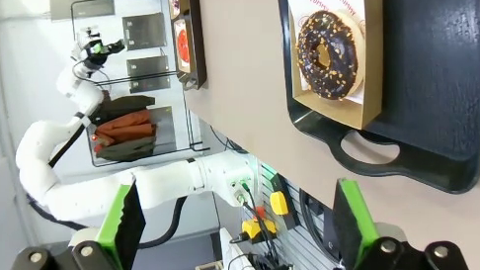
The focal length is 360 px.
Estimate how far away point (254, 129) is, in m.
0.660
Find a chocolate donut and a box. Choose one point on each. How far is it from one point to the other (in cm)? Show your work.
Chocolate donut: at (323, 35), depth ~ 35.0 cm
Box: at (354, 114), depth ~ 33.1 cm
Offset in the image plane ~ 8.2 cm
Depth offset = 35.0 - 33.1 = 1.9 cm
Total distance = sqrt(offset in the image plane**2 + depth offset**2) = sqrt(8.2**2 + 1.9**2) = 8.4 cm
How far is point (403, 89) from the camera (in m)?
0.299
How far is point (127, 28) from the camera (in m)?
4.309
